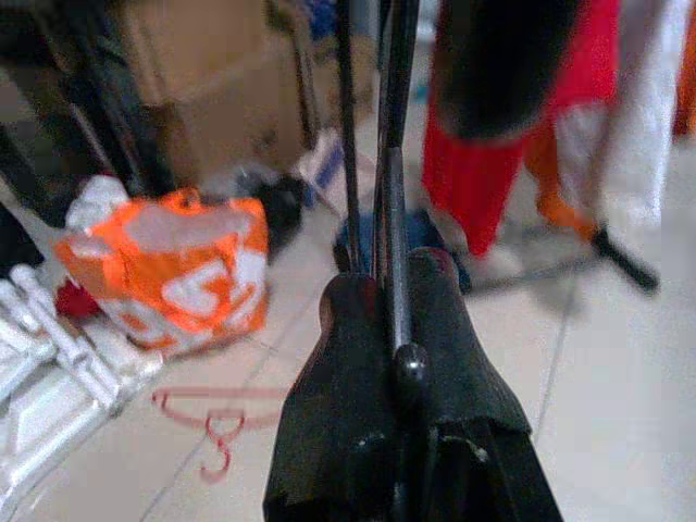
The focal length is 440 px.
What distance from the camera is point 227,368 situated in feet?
3.16

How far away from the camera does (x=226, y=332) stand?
0.94 meters

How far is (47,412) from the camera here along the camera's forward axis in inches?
35.40

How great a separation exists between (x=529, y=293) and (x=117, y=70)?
1038 millimetres

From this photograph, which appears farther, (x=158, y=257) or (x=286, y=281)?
(x=286, y=281)

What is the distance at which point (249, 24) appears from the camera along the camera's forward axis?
1.13 m

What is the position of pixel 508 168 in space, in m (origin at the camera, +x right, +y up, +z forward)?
(0.275, 0.168, 0.766)

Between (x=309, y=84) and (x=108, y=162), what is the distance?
0.58m

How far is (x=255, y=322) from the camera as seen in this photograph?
98.3 centimetres

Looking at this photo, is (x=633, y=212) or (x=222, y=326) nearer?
(x=633, y=212)

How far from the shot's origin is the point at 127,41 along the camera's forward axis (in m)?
0.88

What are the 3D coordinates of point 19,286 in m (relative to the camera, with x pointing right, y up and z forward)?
(-0.803, -0.052, 1.069)

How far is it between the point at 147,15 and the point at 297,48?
0.42 meters

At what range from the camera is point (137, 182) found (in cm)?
101.0

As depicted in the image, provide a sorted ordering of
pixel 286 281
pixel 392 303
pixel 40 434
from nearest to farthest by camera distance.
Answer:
pixel 392 303 → pixel 40 434 → pixel 286 281

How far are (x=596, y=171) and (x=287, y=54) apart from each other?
0.87m

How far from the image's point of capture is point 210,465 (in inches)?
32.65
